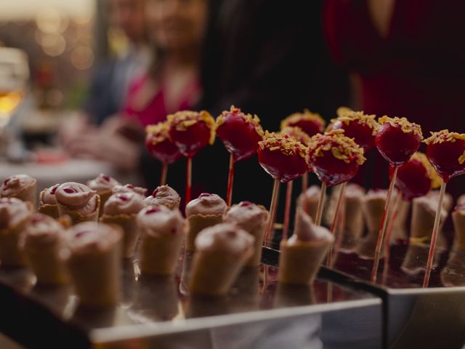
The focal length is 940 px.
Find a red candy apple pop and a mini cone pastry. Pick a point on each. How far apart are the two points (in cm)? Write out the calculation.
Red candy apple pop: pixel (396, 154), depth: about 71.9 cm
Mini cone pastry: pixel (94, 262), depth: about 58.7 cm
Difference across the image: about 22.3 cm
Depth difference = 71.9 - 58.7 = 13.2 cm
Distance = sqrt(difference across the image^2 + depth difference^2) = sqrt(22.3^2 + 13.2^2) = 25.9 cm
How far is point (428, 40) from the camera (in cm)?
105.8
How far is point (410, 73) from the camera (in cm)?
111.0
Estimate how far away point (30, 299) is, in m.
0.597
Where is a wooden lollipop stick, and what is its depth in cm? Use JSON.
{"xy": [383, 225], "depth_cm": 76.3}
